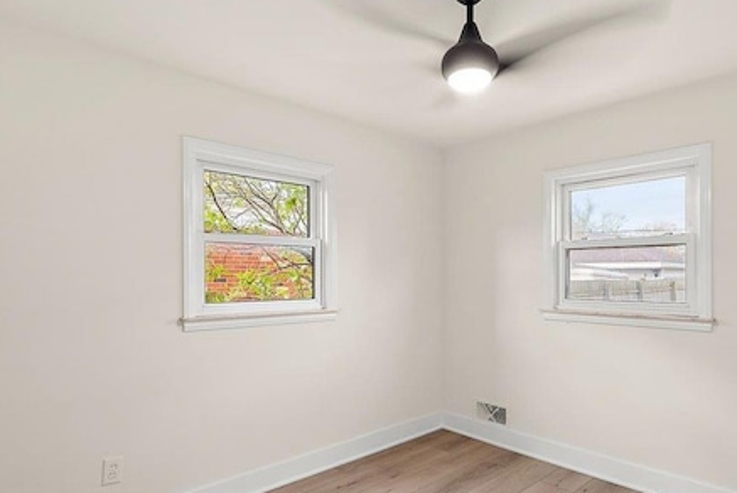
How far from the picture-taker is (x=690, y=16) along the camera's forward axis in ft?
6.22

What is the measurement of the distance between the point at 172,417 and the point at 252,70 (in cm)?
190

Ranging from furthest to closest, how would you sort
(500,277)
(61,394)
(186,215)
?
(500,277) → (186,215) → (61,394)

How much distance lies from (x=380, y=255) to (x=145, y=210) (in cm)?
161

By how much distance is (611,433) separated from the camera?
8.92 ft

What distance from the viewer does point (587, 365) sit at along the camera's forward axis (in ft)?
9.43

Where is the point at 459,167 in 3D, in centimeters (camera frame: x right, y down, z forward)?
(78, -64, 382)

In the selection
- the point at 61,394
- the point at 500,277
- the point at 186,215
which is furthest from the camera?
the point at 500,277

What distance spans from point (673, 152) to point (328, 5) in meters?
2.09

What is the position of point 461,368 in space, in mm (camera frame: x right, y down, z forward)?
(787, 1032, 3682)

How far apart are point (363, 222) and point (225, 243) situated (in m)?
1.01

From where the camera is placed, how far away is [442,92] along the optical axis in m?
2.75

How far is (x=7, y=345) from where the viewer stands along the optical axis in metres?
2.06

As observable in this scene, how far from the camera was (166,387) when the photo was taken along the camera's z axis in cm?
244

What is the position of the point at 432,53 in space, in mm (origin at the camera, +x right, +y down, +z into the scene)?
(326, -938, 2301)

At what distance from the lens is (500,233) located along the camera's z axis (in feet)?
11.4

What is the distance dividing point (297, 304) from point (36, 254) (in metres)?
1.40

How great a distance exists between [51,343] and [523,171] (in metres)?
3.01

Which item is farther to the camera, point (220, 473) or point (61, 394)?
point (220, 473)

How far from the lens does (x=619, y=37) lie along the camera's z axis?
82.4 inches

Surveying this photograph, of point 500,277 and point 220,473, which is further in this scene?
point 500,277

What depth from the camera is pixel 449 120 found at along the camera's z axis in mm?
3257
